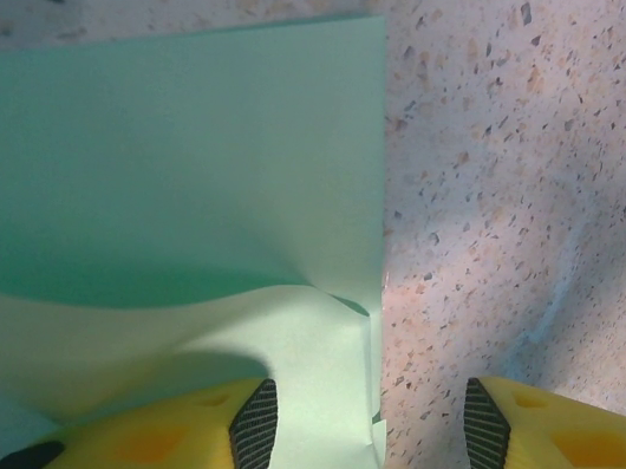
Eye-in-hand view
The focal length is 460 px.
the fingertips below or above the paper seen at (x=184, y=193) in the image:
below
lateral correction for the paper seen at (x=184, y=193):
left
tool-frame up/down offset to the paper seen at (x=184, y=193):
up: 5 cm
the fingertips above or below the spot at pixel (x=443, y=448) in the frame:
above
